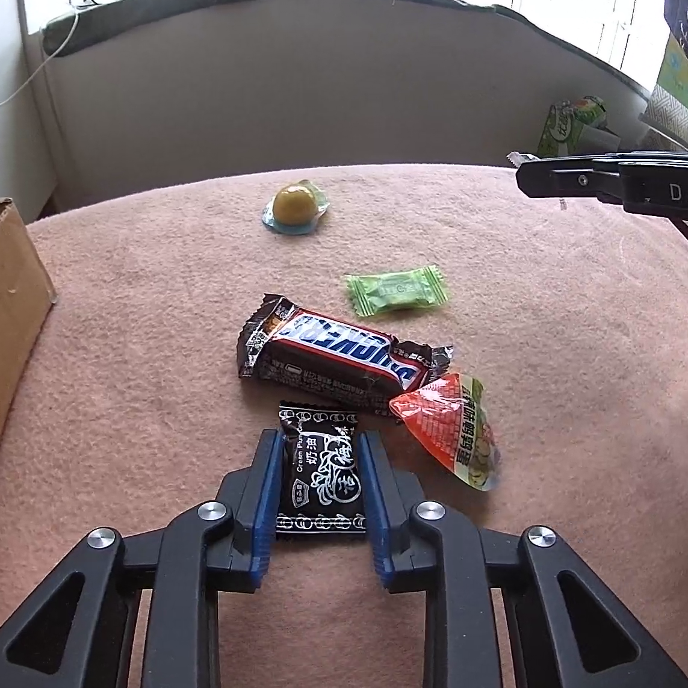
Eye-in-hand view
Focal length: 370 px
If your gaze crosses the photo side to side and lands on the yellow ball sweet later than the green candy at (410, 289), which edge is it heading toward, right or left? Left
In the camera image, the green candy at (410, 289) is present on which side of the yellow ball sweet: left or right? Right
